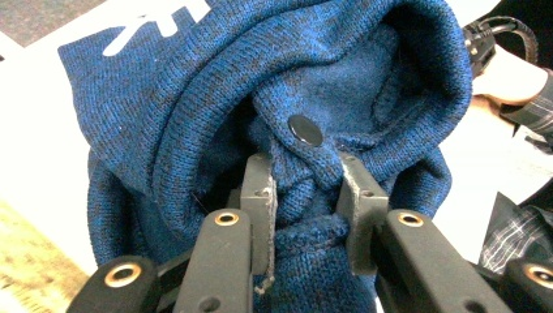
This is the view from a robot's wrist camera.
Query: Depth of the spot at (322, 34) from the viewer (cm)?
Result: Roughly 8.7 cm from the viewpoint.
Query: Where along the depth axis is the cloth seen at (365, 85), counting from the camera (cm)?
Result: About 10.2 cm.
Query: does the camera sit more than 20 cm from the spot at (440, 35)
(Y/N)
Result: N
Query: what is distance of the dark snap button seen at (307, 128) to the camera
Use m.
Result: It's 0.091 m away.
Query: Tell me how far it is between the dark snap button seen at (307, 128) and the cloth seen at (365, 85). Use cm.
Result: Roughly 3.0 cm.
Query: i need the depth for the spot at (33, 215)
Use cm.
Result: Around 27.9 cm.
